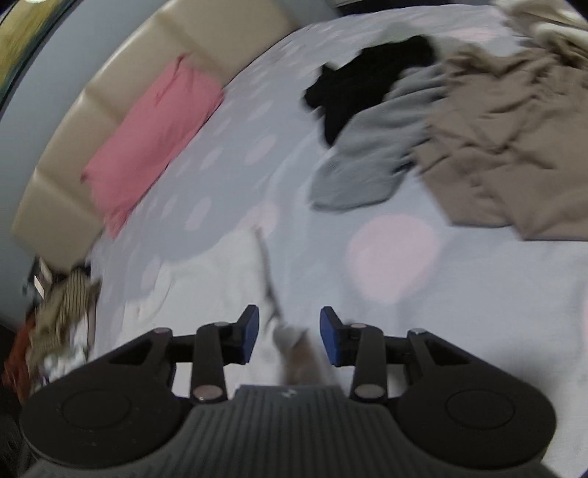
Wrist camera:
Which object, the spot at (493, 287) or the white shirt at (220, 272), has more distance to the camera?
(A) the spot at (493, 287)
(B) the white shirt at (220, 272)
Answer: B
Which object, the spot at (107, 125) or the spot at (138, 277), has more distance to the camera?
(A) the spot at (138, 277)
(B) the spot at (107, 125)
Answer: B
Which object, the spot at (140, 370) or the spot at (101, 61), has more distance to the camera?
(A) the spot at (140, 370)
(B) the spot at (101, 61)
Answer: B
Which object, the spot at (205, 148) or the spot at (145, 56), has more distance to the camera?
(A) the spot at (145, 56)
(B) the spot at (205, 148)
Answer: A
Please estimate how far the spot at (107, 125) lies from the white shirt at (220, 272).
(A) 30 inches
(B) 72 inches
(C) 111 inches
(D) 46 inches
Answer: D
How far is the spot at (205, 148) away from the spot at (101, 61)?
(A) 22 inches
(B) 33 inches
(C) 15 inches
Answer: B
